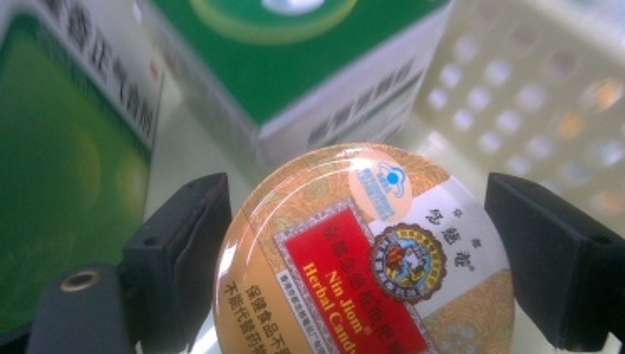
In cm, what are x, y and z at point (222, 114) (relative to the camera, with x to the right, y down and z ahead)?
(-2.8, -2.0, 11.5)

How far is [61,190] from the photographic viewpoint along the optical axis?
0.106 meters

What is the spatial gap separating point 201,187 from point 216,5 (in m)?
0.056

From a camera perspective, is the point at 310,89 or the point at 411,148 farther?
the point at 411,148

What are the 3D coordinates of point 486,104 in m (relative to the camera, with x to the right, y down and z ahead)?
(0.071, -0.029, 0.145)

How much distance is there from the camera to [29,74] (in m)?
0.096

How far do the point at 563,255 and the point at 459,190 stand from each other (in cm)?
2.2

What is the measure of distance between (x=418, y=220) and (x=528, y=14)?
8.6cm

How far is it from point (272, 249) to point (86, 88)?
0.094m

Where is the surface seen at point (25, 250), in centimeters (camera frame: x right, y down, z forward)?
(-7.2, 1.8, 9.2)

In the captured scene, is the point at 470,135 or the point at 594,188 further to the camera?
the point at 470,135

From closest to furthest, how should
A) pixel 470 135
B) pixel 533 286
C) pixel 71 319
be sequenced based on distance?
pixel 71 319, pixel 533 286, pixel 470 135

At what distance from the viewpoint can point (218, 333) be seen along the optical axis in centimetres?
7.0

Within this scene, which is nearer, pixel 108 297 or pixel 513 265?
pixel 108 297

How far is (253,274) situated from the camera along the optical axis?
0.234 feet

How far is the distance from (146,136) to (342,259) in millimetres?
130

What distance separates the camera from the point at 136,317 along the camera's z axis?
66 mm

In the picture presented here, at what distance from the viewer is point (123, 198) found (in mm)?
144

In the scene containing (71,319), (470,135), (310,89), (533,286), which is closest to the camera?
(71,319)

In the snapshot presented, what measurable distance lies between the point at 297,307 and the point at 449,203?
0.037 meters

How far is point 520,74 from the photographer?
0.126 meters

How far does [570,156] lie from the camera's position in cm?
13.0

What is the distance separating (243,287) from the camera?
71 millimetres
